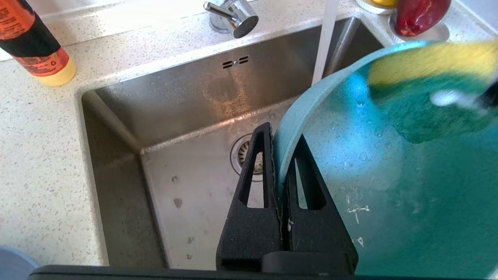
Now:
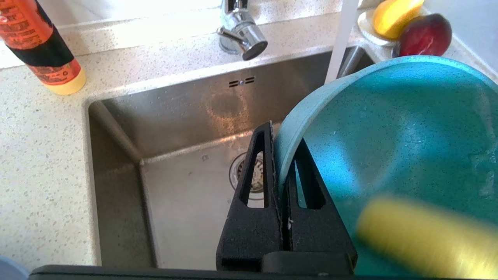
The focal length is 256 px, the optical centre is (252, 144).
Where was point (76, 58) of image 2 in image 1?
[64, 47]
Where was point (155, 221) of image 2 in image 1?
[159, 209]
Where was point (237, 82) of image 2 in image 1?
[231, 63]
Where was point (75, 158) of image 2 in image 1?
[71, 148]
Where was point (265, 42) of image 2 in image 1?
[256, 18]
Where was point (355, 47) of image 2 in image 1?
[350, 18]
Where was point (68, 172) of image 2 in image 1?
[66, 163]
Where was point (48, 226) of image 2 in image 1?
[51, 216]
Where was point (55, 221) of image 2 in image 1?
[57, 210]
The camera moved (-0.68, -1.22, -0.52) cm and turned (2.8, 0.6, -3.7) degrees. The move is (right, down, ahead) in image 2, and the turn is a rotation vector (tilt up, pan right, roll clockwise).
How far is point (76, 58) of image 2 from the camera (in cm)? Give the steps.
In image 1: (64, 47)
Lens distortion: small
Without the rotation = (64, 47) rotated by (-2.8, -0.6, 3.7) degrees = (70, 49)
Parallax in y = 49 - 58 = -9 px, too small to triangulate
Estimated depth ≈ 41.3 cm
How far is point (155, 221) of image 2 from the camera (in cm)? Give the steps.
In image 1: (159, 209)
Lens distortion: small
Without the rotation = (159, 209) rotated by (-2.8, -0.6, 3.7) degrees = (150, 216)
Parallax in x = 150 - 155 = -5 px, too small to triangulate
Estimated depth ≈ 52.0 cm
